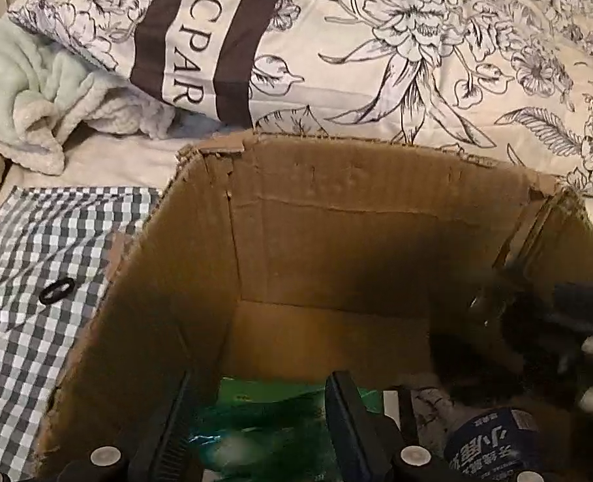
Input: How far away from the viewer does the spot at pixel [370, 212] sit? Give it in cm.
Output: 23.8
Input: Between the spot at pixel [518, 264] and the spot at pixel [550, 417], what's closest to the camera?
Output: spot at pixel [550, 417]
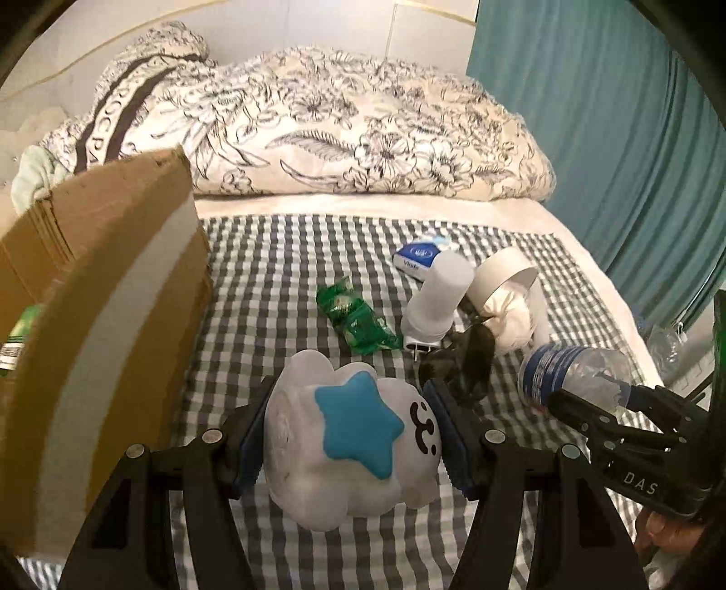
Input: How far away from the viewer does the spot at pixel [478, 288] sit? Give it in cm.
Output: 25.4
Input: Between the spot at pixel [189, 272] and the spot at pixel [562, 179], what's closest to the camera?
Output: spot at pixel [189, 272]
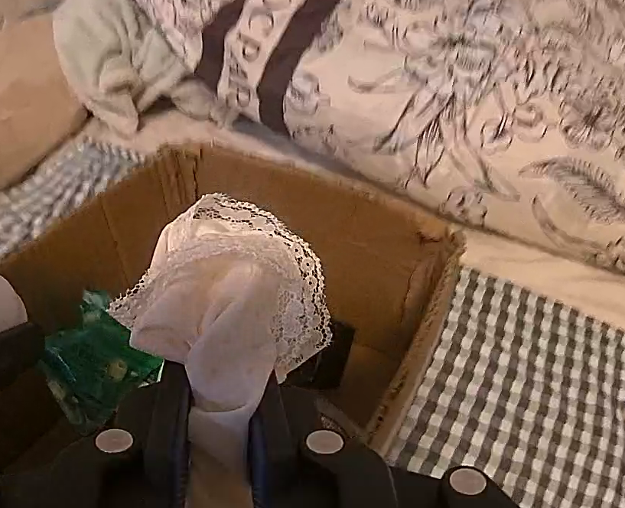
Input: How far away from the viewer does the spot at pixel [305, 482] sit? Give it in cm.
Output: 7.5
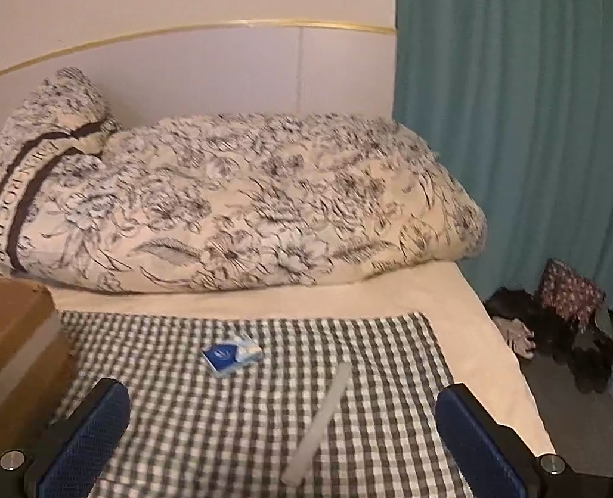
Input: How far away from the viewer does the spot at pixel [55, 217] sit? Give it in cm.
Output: 59.0
